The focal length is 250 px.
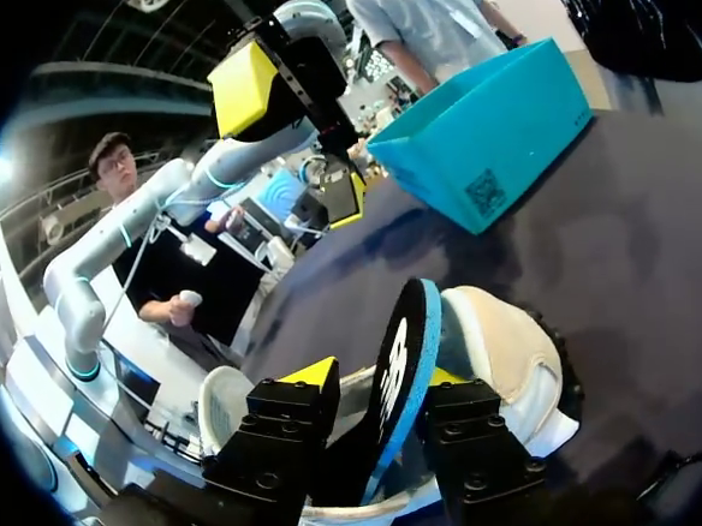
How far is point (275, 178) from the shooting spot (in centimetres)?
305.8

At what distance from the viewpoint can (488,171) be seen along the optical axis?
237mm

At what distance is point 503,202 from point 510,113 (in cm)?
11.0

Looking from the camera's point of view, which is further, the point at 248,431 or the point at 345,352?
the point at 345,352

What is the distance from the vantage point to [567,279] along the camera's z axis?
0.15 m

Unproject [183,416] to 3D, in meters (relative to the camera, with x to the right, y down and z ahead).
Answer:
(-1.556, 1.349, 1.593)

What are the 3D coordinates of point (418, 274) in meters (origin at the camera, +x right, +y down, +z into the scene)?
(0.088, 0.015, 0.322)

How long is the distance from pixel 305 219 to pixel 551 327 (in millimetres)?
2633

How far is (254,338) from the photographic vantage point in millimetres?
733

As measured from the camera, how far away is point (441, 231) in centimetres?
34.6

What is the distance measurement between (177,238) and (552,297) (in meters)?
1.00

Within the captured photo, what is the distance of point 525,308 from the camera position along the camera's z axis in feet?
0.56

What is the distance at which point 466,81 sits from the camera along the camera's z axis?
421mm

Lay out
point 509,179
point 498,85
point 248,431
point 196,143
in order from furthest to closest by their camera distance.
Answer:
point 196,143, point 509,179, point 498,85, point 248,431

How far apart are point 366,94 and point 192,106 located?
15.330 ft

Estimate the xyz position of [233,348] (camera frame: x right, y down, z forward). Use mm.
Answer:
(-456, 324, 859)

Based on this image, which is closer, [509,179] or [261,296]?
[509,179]

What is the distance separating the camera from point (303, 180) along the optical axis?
3.12 meters

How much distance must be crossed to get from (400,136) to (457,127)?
14.32 inches

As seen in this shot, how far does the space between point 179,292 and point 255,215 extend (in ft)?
14.42

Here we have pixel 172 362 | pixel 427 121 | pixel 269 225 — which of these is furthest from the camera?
pixel 269 225

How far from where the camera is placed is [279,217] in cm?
315.9

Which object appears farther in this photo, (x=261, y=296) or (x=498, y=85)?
(x=261, y=296)
